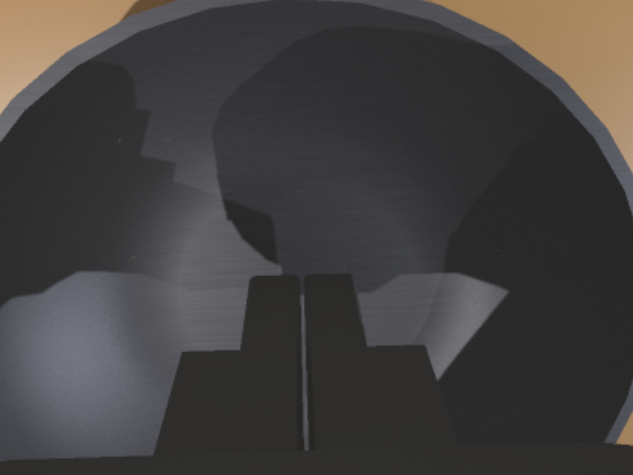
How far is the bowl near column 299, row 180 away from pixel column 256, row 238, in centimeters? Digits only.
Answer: 2.0
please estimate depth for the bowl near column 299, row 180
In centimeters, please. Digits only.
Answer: 15.8
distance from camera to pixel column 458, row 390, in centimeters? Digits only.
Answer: 17.9
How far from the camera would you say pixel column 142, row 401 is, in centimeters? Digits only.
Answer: 17.6
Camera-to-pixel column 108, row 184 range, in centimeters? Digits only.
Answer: 14.7
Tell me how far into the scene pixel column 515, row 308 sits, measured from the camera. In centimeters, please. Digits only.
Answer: 16.6
